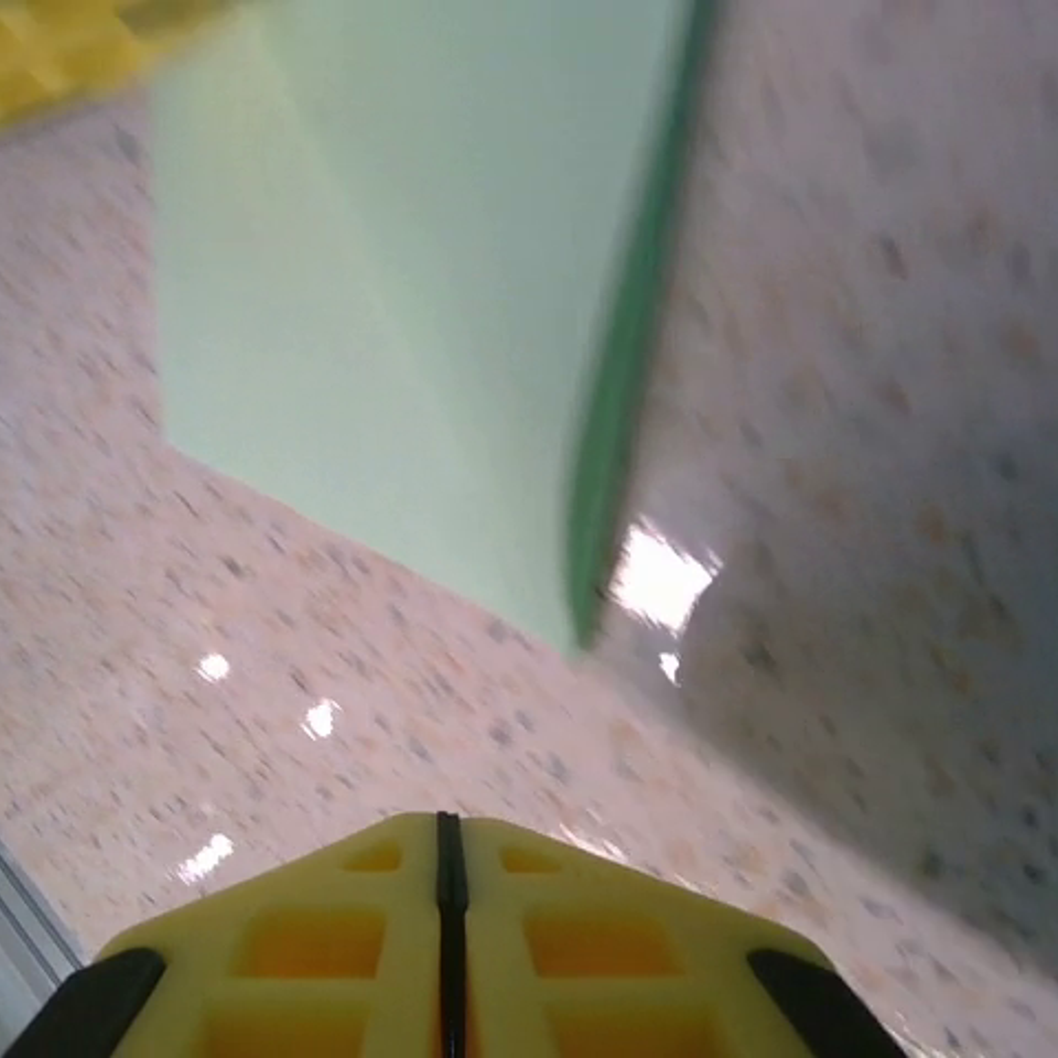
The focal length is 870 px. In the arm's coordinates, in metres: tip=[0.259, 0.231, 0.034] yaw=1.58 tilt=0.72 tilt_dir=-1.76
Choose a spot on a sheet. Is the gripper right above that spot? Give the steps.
Sheet: at (393, 287)
Going straight down, the gripper lands at: (592, 747)
Error right in the image ≈ -0.033 m
Error up in the image ≈ 0.057 m
Image right, in the arm's axes = (cos(yaw), sin(yaw)) = (cos(1.58), sin(1.58)) = (-0.009, 1.000)
Image up, in the arm's axes = (-sin(yaw), cos(yaw)) = (-1.000, -0.009)
Move = error right × image right + error up × image up = -0.033 × (-0.009, 1.000) + 0.057 × (-1.000, -0.009) = (-0.057, -0.034) m
New position = tip + move = (0.259, 0.231) + (-0.057, -0.034) = (0.202, 0.197) m
Distance to move = √((-0.057)² + (-0.034)²) = 0.066 m
Lined up (within 0.02 m)? 0.066 ≥ 0.02, so no
